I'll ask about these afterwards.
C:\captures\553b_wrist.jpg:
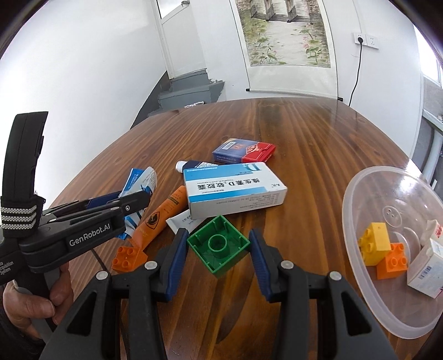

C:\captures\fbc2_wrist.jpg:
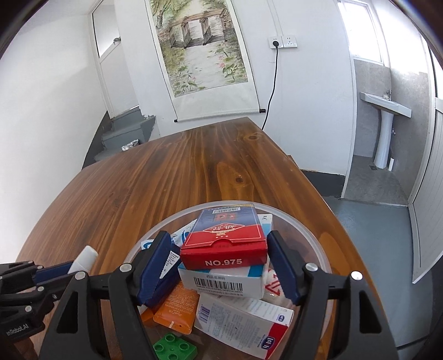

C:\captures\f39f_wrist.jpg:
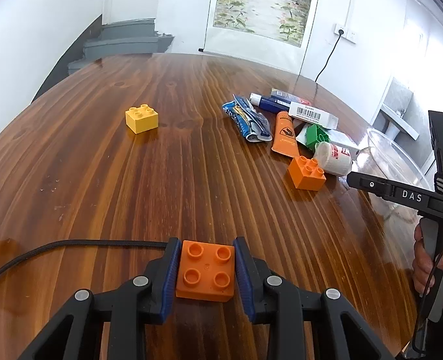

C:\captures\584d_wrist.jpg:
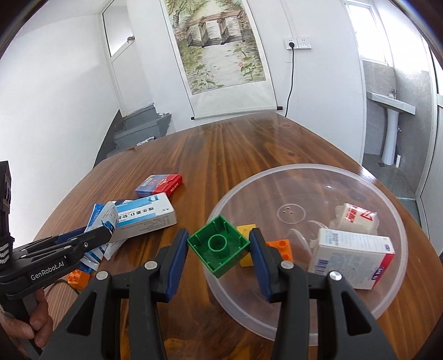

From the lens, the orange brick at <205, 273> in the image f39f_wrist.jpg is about 9.6 cm away.
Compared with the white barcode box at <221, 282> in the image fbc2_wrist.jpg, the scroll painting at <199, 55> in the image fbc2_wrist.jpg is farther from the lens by 84.1 cm.
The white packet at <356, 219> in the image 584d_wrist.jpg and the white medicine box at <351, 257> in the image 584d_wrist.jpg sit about 5.0 cm from each other.
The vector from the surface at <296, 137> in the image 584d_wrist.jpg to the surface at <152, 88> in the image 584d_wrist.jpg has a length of 159.6 cm.
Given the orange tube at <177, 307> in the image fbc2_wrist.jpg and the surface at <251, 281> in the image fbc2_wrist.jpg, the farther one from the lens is the orange tube at <177, 307> in the image fbc2_wrist.jpg.
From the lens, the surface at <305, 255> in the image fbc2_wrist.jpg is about 14.1 cm away.
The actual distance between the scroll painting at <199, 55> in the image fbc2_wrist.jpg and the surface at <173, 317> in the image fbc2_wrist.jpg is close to 135.1 cm.
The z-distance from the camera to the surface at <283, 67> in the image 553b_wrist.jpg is 93.2 cm.
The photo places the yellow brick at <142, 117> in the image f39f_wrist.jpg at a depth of 20.8 cm.
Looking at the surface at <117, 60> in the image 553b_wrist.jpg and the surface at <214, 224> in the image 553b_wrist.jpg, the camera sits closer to the surface at <214, 224> in the image 553b_wrist.jpg.
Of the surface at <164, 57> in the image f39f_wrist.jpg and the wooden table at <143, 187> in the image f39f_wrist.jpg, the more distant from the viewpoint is the surface at <164, 57> in the image f39f_wrist.jpg.
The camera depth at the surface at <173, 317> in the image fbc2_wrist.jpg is 10.8 cm.
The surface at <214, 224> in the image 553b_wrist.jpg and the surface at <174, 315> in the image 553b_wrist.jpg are 9.5 cm apart.
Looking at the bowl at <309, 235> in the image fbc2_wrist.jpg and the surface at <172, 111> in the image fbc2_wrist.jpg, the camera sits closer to the bowl at <309, 235> in the image fbc2_wrist.jpg.
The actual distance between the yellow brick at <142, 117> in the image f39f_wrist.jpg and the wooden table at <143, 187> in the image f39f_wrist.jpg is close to 9.4 cm.
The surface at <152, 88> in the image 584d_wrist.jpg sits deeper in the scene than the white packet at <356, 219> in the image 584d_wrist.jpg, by 128.7 cm.
